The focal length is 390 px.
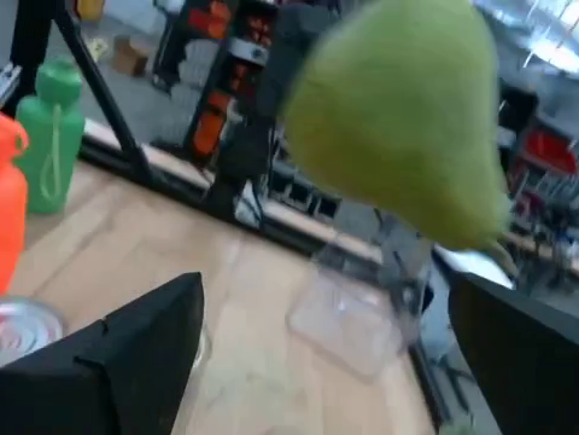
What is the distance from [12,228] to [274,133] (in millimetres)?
407

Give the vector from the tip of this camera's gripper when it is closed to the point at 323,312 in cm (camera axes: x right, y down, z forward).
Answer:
(3.7, 10.9, 42.1)

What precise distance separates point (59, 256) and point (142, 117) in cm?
292.2

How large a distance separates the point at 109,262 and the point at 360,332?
33.0 centimetres

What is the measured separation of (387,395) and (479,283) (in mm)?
469

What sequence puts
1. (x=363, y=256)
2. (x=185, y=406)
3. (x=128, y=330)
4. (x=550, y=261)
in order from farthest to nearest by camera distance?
(x=550, y=261) > (x=363, y=256) > (x=185, y=406) > (x=128, y=330)

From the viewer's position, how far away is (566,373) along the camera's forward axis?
0.216ft

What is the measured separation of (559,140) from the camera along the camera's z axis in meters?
4.22

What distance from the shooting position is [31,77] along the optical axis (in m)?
0.60

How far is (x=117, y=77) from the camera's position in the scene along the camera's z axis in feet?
11.93

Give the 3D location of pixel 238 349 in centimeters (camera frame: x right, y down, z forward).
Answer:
(-6.0, 15.5, 45.5)

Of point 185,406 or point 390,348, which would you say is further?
point 390,348

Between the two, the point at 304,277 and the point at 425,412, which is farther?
the point at 304,277

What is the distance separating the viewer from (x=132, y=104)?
10.650 ft

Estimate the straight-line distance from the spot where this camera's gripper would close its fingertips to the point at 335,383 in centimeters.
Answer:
41.6

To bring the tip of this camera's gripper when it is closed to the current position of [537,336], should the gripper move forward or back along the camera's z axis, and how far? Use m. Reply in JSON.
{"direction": "back", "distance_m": 0.037}

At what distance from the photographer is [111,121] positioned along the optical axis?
643 mm

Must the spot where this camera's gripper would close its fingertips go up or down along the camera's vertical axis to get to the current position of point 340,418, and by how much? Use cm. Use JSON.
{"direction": "down", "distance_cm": 20.5}

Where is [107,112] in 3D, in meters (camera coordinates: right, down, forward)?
(-0.298, -0.171, 0.638)

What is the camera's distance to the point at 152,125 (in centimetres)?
306.1

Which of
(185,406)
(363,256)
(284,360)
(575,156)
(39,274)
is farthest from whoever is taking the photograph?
(575,156)

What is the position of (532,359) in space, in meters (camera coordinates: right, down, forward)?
(0.046, 0.027, 0.074)

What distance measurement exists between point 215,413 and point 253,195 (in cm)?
45.0

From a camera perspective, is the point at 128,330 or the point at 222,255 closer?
the point at 128,330

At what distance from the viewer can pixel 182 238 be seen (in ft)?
1.98

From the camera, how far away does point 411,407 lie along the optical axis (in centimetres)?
50.1

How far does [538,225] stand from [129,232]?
8.741 feet
